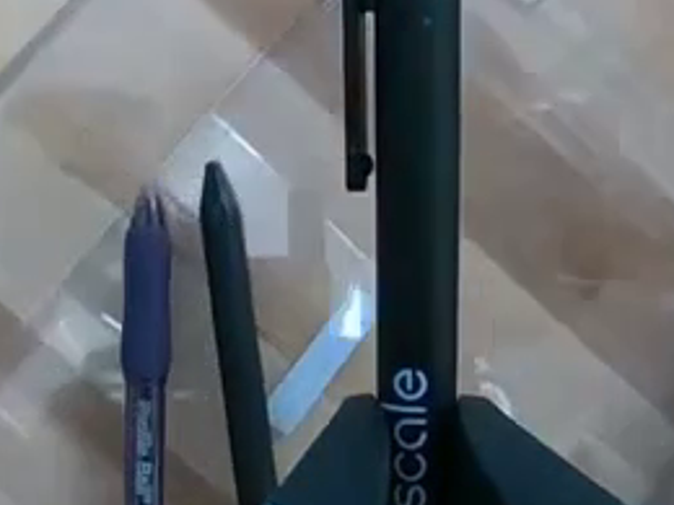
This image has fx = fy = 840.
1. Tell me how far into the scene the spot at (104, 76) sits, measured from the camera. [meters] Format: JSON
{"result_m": 0.209}
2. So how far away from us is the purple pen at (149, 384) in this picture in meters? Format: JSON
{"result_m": 0.196}
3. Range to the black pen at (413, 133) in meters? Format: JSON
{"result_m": 0.095}
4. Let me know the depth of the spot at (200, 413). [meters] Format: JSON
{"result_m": 0.205}
